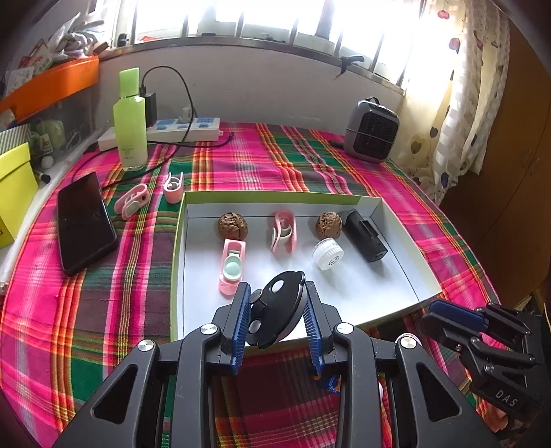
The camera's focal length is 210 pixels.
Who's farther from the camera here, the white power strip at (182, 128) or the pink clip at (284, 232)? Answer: white power strip
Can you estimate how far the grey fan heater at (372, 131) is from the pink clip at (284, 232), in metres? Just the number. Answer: 0.335
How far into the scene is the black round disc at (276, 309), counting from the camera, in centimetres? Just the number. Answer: 10.1
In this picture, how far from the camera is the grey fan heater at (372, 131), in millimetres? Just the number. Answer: 375
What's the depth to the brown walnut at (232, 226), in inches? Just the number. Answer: 7.3
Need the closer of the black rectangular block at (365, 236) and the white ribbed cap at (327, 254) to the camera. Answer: white ribbed cap
